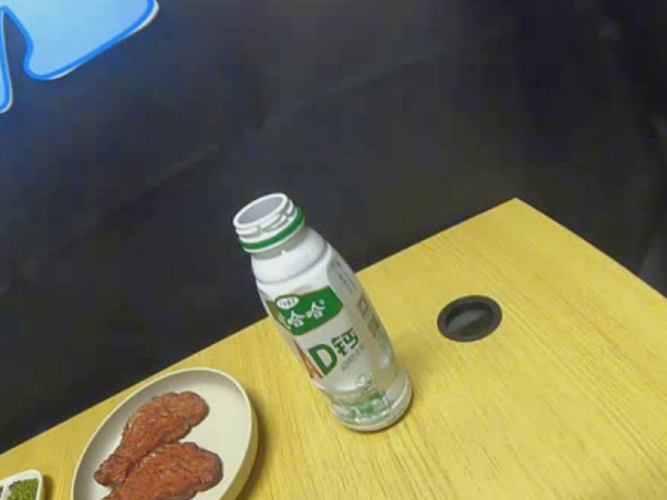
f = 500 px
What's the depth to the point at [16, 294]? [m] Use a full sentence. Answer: The range from the camera to the point at [16, 294] is 0.509 metres.
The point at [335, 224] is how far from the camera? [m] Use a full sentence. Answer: In this image, the depth of the point at [335, 224] is roughly 0.571 metres.
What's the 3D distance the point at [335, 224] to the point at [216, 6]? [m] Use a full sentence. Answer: The real-world distance between the point at [335, 224] and the point at [216, 6] is approximately 0.309 metres.
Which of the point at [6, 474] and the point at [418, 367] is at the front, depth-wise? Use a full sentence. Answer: Comparing the point at [6, 474] and the point at [418, 367], the smaller distance from the camera belongs to the point at [418, 367].
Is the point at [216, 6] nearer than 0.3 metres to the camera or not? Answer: No.
